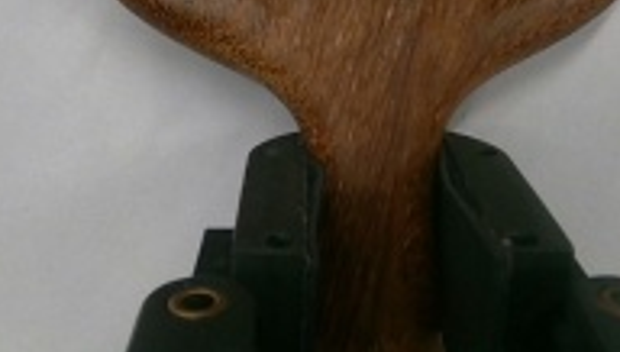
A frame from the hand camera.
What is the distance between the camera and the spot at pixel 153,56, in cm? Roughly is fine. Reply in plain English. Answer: From the lens, the spot at pixel 153,56 is about 11cm away.
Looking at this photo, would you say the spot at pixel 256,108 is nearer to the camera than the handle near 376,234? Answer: no
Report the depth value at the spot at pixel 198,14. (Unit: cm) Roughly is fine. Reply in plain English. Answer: The distance between the lens and the spot at pixel 198,14 is 9cm.
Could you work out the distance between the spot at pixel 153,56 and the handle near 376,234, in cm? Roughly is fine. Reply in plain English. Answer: A straight line from the spot at pixel 153,56 to the handle near 376,234 would be 5cm long.
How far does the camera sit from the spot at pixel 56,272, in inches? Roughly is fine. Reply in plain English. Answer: The spot at pixel 56,272 is at a depth of 4in.
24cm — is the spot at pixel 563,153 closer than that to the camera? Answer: yes
